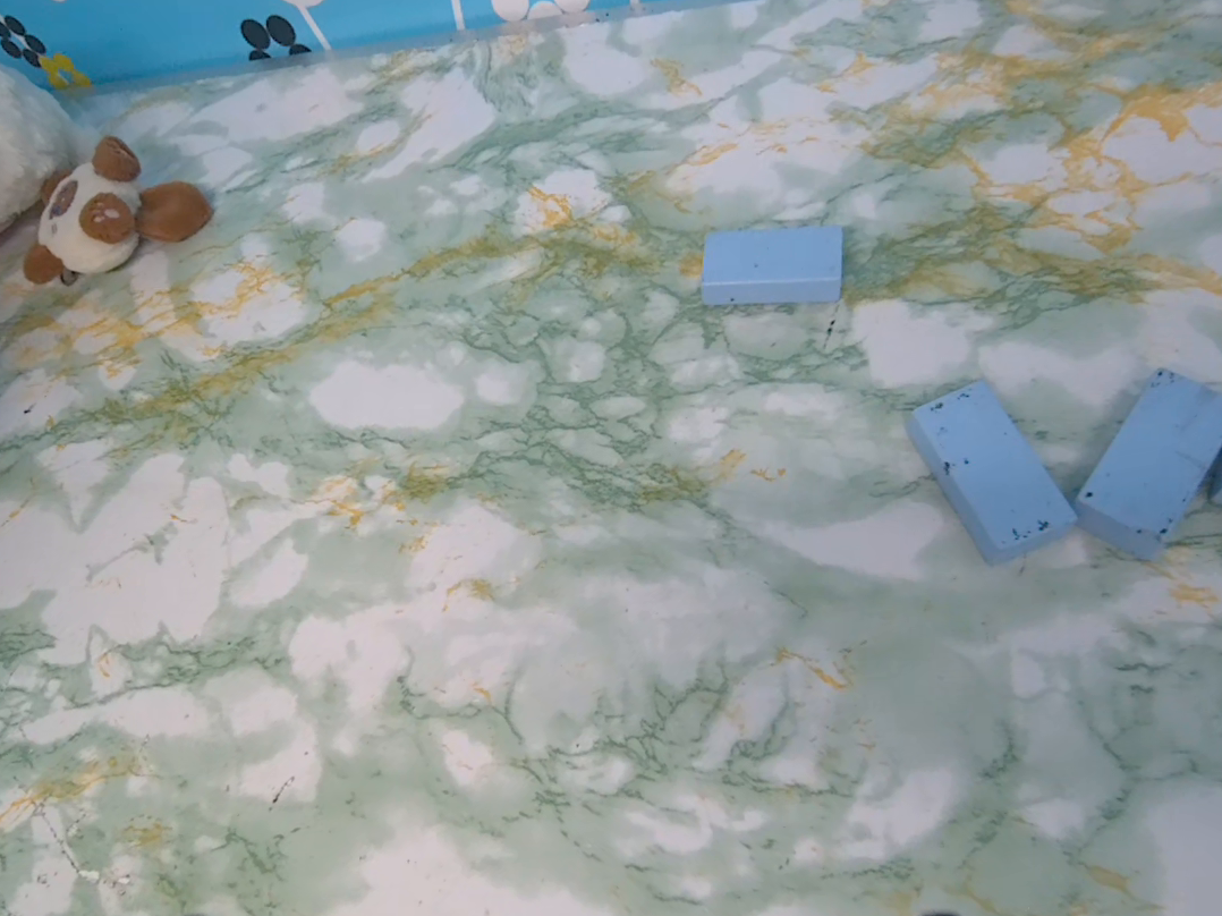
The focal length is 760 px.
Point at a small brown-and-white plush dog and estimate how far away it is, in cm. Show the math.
Location: (100, 212)
Edge pixels: (85, 162), (126, 260)
Apparent span = sqrt((126 - 85)^2 + (260 - 162)^2) = 106 px
True span ≈ 6.3 cm
Depth = focal length * true span / apparent span = 760 * 6.3 / 106 = 45.2 cm
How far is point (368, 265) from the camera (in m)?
0.415
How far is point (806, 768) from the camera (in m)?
0.263
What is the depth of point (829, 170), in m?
0.367
